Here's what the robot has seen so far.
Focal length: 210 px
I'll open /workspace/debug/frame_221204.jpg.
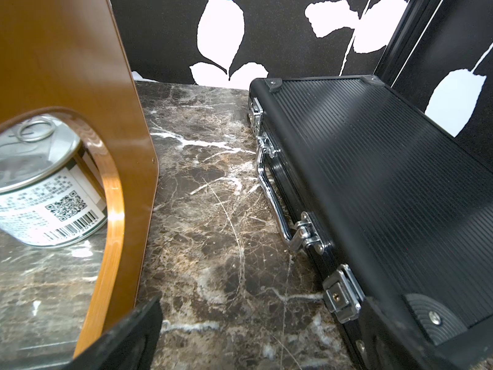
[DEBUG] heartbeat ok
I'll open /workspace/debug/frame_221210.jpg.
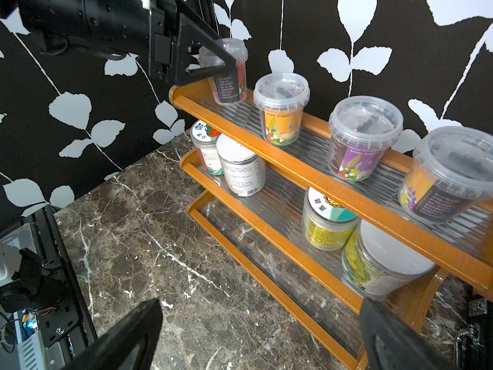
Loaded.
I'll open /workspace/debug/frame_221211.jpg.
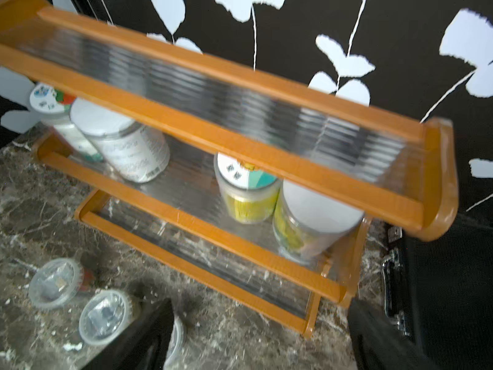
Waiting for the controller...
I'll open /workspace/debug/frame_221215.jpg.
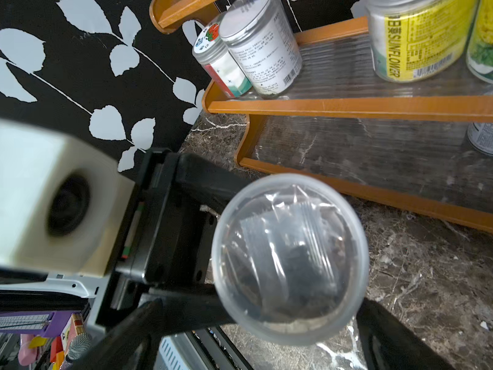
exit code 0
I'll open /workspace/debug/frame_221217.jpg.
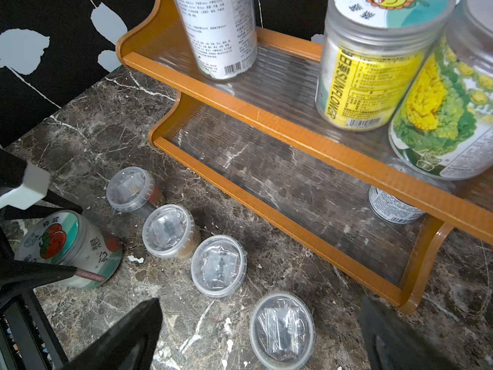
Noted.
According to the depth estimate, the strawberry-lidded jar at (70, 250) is 27.5cm from the camera.
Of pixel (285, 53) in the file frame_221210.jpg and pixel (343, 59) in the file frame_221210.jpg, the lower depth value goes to pixel (343, 59) in the file frame_221210.jpg.
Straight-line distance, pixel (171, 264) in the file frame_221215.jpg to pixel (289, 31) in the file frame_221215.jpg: 29.4cm.
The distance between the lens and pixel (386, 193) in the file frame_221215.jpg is 30.0cm.
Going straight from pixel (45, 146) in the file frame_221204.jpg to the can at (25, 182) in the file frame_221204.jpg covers 2.5cm.
